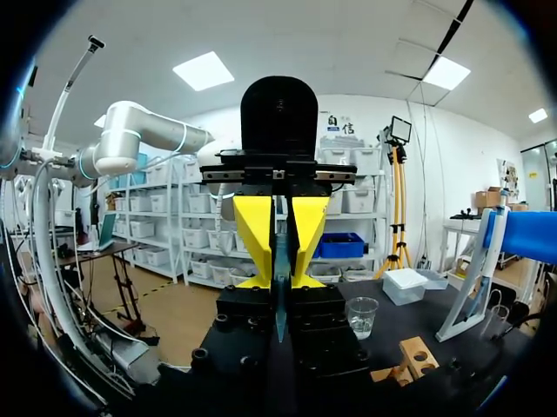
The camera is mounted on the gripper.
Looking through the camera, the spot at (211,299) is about 1729 millimeters away.
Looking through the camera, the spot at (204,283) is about 1954 millimeters away.
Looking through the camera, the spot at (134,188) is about 2257 millimeters away.
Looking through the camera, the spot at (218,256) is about 2289 millimeters away.
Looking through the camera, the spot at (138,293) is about 1513 millimeters away.
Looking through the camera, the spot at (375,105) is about 2132 millimeters away.
